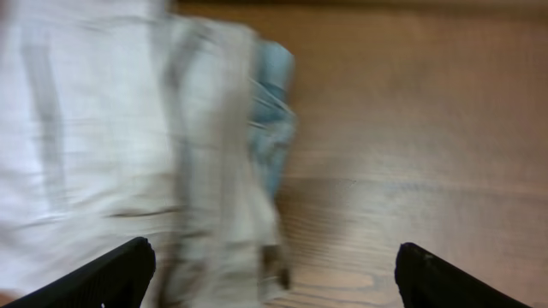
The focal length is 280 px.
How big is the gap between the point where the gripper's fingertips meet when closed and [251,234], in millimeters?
94

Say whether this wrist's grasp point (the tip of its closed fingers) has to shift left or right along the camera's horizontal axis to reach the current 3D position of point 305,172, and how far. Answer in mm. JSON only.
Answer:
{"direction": "right", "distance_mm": 29}

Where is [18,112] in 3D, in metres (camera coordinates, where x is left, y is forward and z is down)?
(0.189, 0.202, -0.031)

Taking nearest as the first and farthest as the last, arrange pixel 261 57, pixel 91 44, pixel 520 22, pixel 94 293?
pixel 94 293
pixel 91 44
pixel 261 57
pixel 520 22

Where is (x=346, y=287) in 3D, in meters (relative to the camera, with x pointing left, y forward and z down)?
(-0.064, 0.251, 0.120)

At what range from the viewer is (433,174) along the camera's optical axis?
0.248 meters

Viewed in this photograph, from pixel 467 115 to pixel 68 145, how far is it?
1.080ft

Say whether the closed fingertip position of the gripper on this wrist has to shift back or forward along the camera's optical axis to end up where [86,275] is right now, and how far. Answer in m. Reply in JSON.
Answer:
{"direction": "back", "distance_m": 0.030}

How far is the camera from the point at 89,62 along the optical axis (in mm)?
188

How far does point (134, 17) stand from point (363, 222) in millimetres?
238

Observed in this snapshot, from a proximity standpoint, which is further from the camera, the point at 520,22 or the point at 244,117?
the point at 520,22

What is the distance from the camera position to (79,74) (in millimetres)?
191

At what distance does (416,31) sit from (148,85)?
0.784 feet

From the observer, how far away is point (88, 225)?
7.77 inches

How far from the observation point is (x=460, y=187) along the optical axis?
0.245 meters

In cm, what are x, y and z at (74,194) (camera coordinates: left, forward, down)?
(14.7, 20.1, 2.9)

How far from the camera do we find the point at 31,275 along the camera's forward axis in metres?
0.196

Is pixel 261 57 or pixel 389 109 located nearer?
pixel 261 57

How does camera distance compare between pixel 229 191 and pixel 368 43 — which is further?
pixel 368 43

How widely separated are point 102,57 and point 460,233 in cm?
31.5

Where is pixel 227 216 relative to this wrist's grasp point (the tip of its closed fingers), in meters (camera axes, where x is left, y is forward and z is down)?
(0.031, 0.089, 0.007)

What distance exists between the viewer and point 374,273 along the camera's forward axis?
0.817ft

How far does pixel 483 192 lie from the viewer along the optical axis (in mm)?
242

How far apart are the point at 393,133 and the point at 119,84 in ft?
0.743

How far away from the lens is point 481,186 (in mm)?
242

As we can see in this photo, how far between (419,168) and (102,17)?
0.895 feet

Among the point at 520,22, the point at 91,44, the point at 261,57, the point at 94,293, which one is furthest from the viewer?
the point at 520,22
